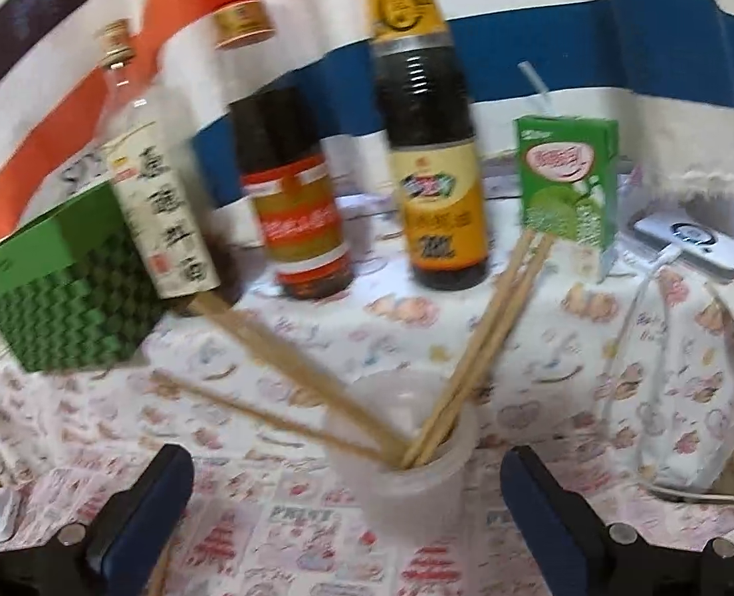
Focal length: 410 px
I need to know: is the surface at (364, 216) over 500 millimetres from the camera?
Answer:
Nope
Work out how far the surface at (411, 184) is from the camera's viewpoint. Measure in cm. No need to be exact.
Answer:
24 centimetres
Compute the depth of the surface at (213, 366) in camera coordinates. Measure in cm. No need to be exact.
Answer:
30 centimetres
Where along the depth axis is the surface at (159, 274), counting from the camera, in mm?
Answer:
297 millimetres
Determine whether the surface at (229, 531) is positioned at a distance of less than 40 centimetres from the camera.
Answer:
Yep
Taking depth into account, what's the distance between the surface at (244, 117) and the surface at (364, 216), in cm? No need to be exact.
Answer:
15 centimetres
